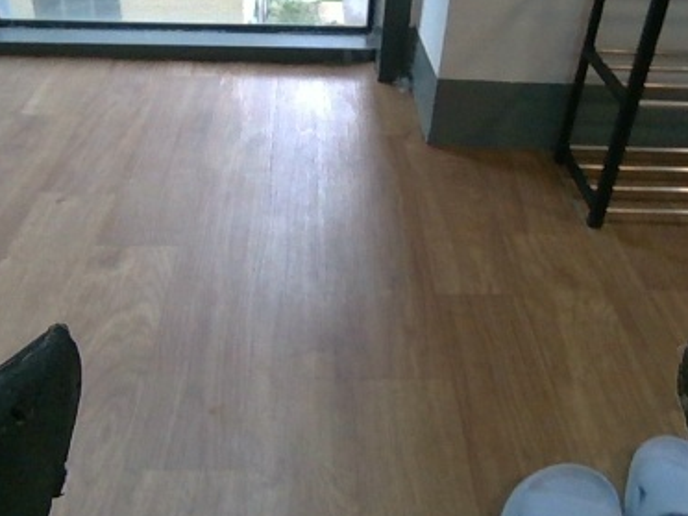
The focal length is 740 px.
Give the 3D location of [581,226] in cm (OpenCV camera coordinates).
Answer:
(32.5, -4.5, 103.0)

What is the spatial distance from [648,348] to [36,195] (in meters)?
0.833

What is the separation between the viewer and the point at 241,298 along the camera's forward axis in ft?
2.882

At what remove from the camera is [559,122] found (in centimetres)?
115.8

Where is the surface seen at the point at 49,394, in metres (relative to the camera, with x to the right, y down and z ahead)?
(-0.036, 0.017, 0.089)

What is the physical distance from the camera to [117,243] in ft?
3.149

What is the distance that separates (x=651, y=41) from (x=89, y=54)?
1121 mm

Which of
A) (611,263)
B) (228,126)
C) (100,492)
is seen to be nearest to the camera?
(100,492)

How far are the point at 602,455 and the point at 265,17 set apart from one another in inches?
47.31

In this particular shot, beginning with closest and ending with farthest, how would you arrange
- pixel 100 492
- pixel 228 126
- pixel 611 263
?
pixel 100 492 → pixel 611 263 → pixel 228 126

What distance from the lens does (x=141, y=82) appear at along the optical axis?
140.2 centimetres

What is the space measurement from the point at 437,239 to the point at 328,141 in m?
0.318

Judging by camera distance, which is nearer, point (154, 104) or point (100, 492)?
point (100, 492)

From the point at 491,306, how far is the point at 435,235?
151mm

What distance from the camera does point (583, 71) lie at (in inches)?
42.08

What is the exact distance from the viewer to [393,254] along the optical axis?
0.963 meters

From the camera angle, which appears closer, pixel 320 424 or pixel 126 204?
pixel 320 424

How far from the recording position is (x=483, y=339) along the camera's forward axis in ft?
2.756

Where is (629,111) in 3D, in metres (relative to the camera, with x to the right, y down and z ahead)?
(0.353, -0.182, 0.917)

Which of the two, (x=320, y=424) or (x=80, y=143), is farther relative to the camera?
(x=80, y=143)

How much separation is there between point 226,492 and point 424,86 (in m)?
0.785

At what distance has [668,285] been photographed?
92.8 cm

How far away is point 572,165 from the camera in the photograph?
3.725ft
